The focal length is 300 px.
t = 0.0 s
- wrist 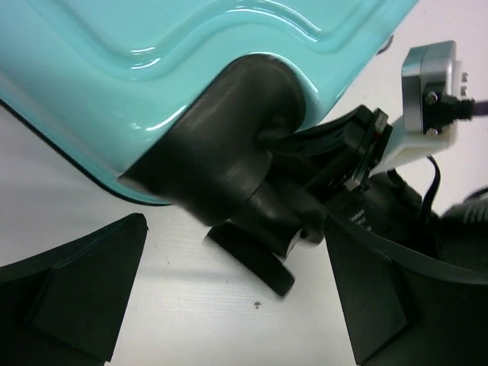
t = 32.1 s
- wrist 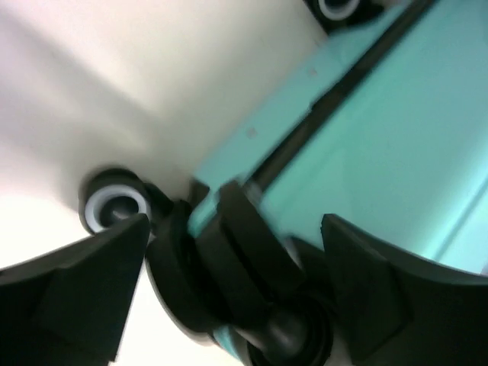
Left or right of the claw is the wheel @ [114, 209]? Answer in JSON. {"answer": "left"}
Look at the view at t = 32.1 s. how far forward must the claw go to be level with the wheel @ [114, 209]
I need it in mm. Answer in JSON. {"answer_mm": 55}
